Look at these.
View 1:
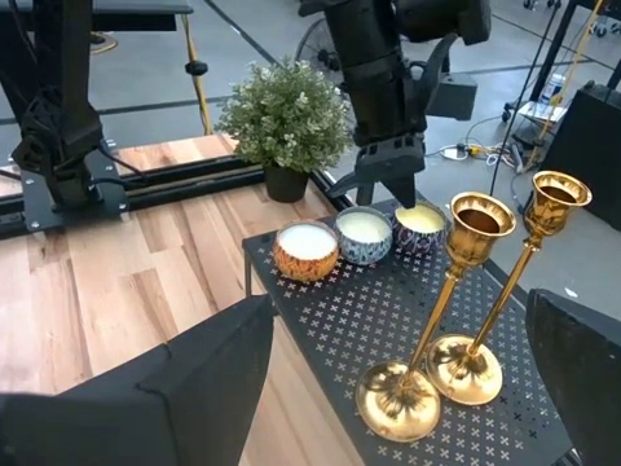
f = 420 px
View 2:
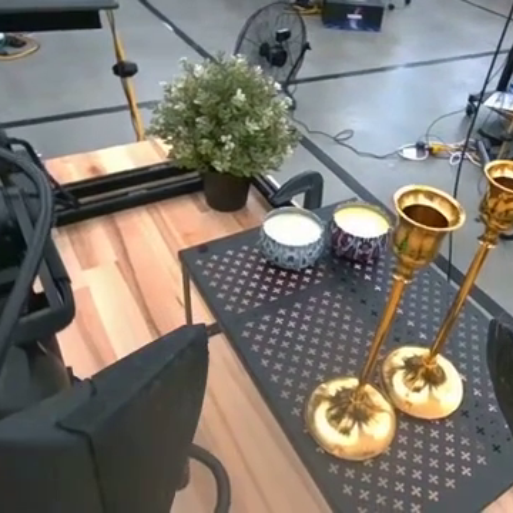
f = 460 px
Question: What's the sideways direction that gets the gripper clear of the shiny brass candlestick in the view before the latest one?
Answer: left

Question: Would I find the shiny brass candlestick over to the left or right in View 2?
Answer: right

